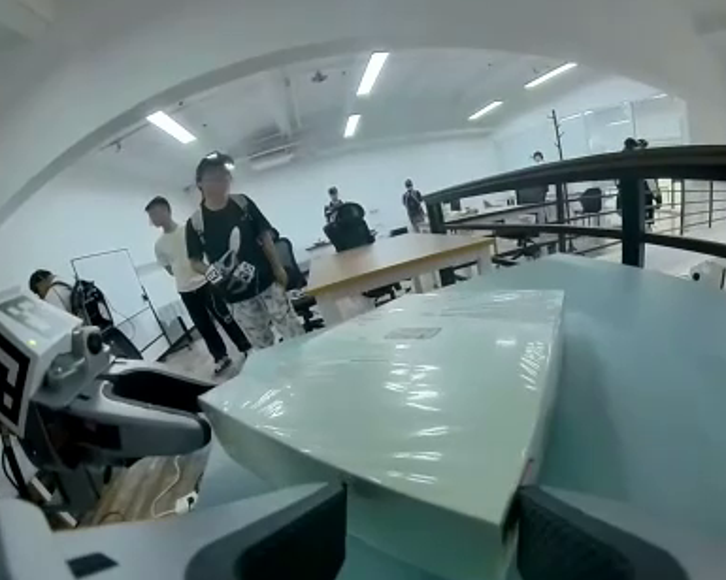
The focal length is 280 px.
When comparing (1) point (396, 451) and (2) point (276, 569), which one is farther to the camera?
(1) point (396, 451)

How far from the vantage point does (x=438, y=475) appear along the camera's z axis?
84mm

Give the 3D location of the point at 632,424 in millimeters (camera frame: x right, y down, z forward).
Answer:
(214, 101, 145)

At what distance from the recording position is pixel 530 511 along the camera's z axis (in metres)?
0.060

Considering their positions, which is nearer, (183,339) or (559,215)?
(559,215)

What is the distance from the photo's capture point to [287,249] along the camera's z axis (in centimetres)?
310.2

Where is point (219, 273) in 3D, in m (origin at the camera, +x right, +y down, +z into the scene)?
(-0.883, -0.117, 1.753)

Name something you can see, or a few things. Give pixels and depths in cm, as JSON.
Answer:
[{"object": "box", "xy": [410, 385], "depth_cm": 13.5}]

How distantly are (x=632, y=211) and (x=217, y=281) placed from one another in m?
2.018

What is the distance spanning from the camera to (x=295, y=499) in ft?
0.251

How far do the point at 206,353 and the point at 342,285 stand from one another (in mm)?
3658

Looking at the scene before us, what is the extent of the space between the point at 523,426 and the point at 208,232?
1.960 m

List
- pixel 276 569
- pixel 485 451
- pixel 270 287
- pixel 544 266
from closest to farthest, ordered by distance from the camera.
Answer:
1. pixel 276 569
2. pixel 485 451
3. pixel 544 266
4. pixel 270 287

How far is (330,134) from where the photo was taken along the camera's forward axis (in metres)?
6.277

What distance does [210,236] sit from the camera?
1.727m

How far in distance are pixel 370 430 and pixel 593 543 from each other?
0.094 meters

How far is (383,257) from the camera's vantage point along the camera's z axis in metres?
1.392

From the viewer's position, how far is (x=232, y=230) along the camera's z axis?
1741 mm
